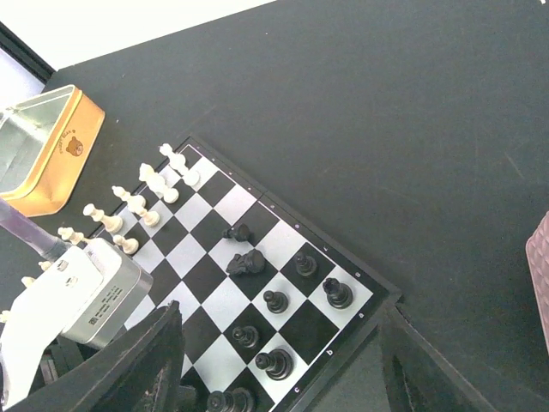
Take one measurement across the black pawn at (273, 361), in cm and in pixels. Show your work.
Actual span: about 1.8 cm
Opposite edges: (271, 351), (278, 379)
Span in pixels = sqrt((278 - 271)^2 + (379 - 351)^2) = 29 px
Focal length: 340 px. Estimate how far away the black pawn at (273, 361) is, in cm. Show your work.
Depth = focal length * actual span / span in pixels = 340 * 1.8 / 29 = 21.1 cm
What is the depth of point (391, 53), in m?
0.35
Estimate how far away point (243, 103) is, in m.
0.40
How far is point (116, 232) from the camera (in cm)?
34.9
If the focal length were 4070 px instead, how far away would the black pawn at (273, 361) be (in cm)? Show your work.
Depth = focal length * actual span / span in pixels = 4070 * 1.8 / 29 = 252.6 cm
